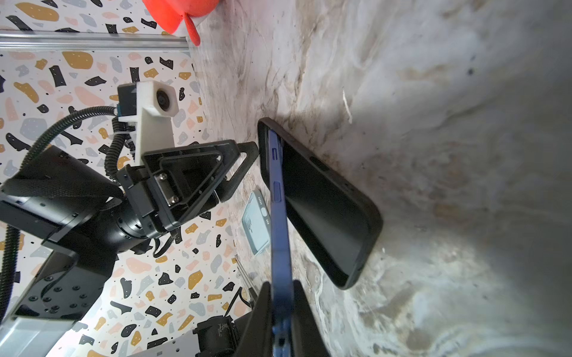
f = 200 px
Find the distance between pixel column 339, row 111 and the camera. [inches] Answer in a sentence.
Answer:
The camera is separated from pixel column 339, row 111 by 4.6 in.
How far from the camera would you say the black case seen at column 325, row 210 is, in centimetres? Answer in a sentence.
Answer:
The black case seen at column 325, row 210 lies at roughly 14.2 cm from the camera.
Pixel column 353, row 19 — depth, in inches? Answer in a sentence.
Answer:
Relative to the camera, pixel column 353, row 19 sits at a depth of 3.8 in.
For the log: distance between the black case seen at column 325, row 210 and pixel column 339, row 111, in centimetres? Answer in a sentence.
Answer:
The distance of the black case seen at column 325, row 210 from pixel column 339, row 111 is about 6.3 cm.
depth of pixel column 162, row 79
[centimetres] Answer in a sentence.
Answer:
Measured from the camera, pixel column 162, row 79 is 66.9 cm away.
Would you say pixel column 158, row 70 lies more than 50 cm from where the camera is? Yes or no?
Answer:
yes
